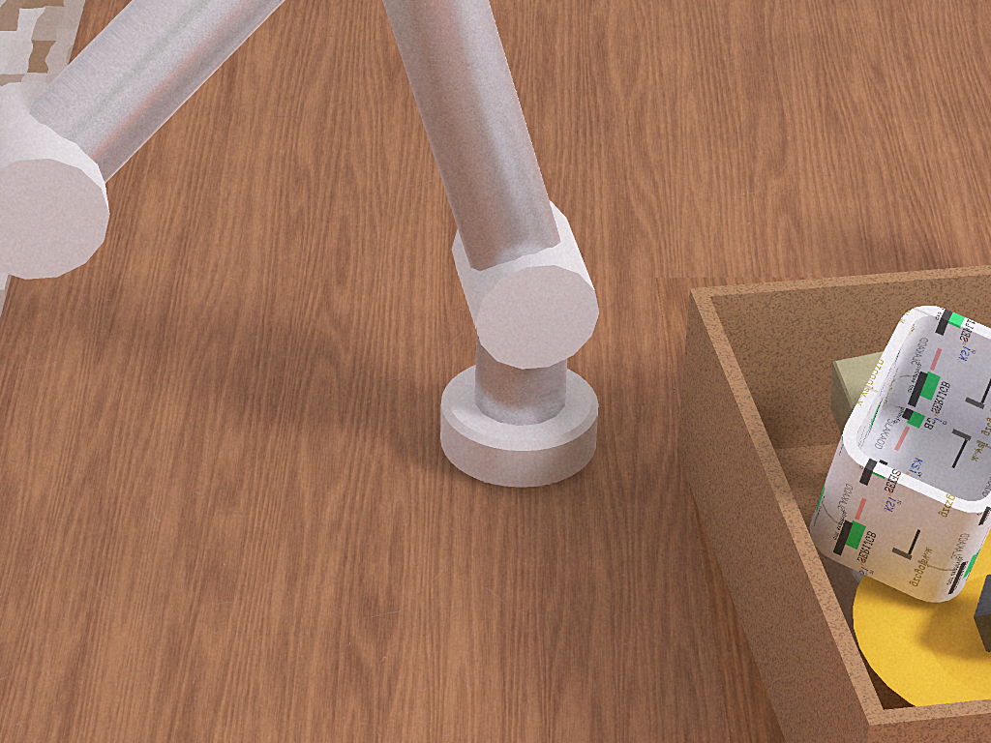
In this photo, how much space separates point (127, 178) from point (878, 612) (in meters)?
0.697

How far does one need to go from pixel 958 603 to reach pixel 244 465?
1.452 feet

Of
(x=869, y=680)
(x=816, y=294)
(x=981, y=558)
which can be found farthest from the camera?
(x=816, y=294)

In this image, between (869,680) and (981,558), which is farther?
(981,558)

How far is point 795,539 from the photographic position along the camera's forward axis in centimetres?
149.8

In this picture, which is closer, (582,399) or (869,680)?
(869,680)

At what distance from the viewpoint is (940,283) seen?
1.705 metres

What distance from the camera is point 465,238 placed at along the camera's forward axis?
1651mm

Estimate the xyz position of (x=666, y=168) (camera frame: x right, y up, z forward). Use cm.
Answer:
(12.0, 14.3, 202.7)

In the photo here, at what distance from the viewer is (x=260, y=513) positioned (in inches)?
66.86

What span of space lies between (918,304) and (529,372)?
9.25 inches

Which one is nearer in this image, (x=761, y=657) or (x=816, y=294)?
(x=761, y=657)

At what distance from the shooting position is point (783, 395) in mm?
1733

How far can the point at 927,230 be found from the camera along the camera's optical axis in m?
1.969

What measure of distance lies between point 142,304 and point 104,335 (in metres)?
0.042

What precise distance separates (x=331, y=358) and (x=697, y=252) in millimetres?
274

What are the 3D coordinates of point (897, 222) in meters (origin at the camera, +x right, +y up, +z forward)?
(0.276, 0.102, 1.976)

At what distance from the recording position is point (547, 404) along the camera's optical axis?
171.4 cm

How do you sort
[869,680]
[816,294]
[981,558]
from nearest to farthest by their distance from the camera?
[869,680]
[981,558]
[816,294]

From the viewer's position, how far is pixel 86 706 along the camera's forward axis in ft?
5.110

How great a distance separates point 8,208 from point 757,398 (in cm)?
50.0

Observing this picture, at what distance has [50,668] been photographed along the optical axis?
1.582m

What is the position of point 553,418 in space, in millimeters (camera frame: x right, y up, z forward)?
(34, -28, 1723)
